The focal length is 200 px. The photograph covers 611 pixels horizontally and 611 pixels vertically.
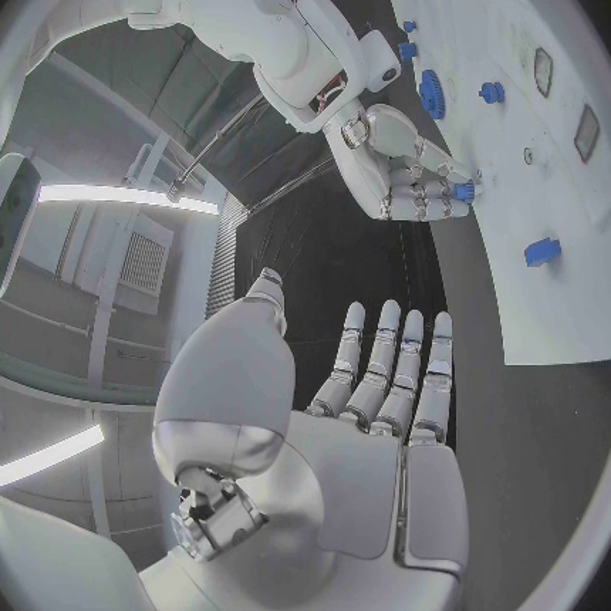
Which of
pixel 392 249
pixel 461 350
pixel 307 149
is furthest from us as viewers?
pixel 307 149

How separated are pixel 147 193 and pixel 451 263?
193.8 centimetres

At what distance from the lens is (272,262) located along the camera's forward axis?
120.0 centimetres

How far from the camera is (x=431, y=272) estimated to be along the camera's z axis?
0.601 m

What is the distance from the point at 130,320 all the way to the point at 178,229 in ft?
3.379

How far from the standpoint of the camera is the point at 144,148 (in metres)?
1.633

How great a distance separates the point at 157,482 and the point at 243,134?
2843mm

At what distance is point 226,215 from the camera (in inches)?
72.01

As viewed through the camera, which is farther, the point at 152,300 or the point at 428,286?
the point at 152,300

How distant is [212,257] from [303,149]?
140.0 cm

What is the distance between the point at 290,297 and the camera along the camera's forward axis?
41.77 inches

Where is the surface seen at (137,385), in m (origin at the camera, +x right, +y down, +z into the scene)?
(-1.881, 0.732, 1.616)

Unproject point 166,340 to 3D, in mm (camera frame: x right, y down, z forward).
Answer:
(-1618, 331, 1918)

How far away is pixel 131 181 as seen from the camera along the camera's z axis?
1.568 m

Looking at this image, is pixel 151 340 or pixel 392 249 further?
pixel 151 340

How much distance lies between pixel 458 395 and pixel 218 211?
2.262 m

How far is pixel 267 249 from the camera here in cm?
125.5

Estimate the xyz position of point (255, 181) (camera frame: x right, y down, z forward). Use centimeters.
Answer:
(-36.1, -72.4, 127.5)

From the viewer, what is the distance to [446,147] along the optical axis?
21.3 cm

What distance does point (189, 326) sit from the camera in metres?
1.963

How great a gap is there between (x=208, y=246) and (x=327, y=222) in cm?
160.9

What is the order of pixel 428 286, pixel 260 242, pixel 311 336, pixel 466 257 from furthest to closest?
pixel 260 242, pixel 311 336, pixel 428 286, pixel 466 257
